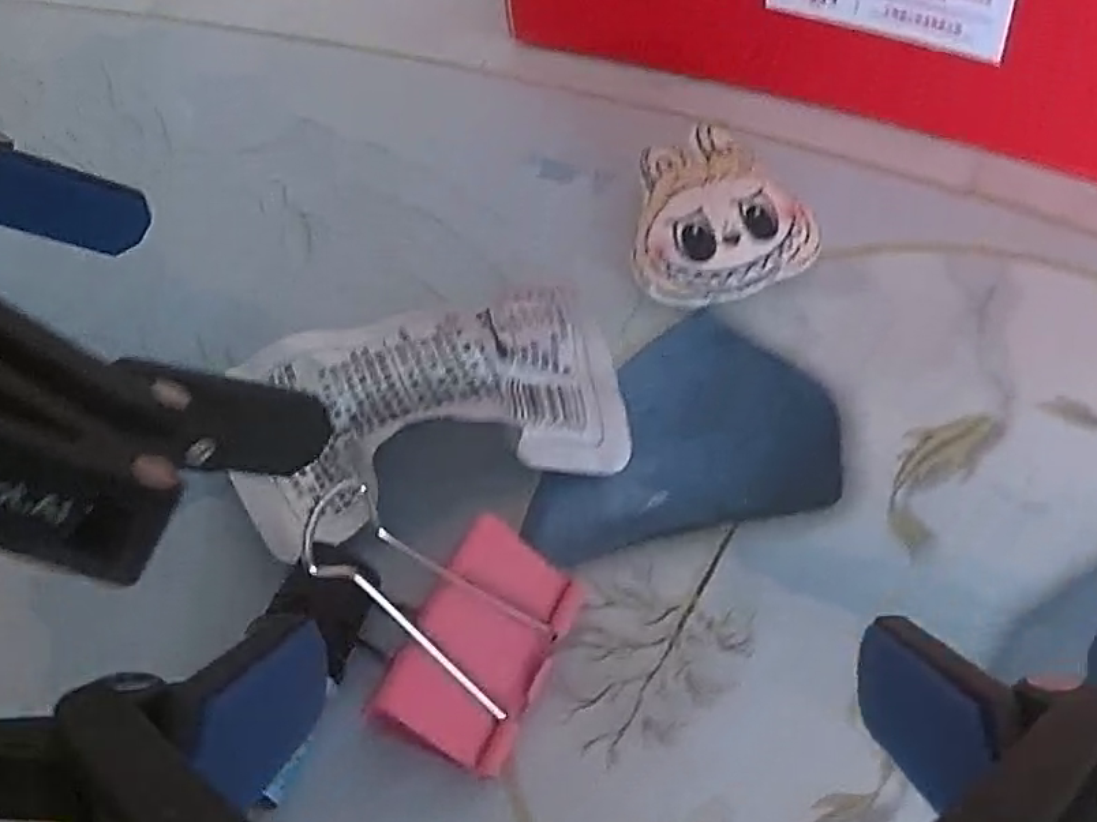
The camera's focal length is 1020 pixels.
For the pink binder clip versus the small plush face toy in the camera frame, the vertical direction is down.
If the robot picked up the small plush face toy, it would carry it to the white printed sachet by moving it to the left in the frame.
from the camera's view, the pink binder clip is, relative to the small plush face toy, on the left.
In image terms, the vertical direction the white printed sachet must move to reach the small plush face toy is up.
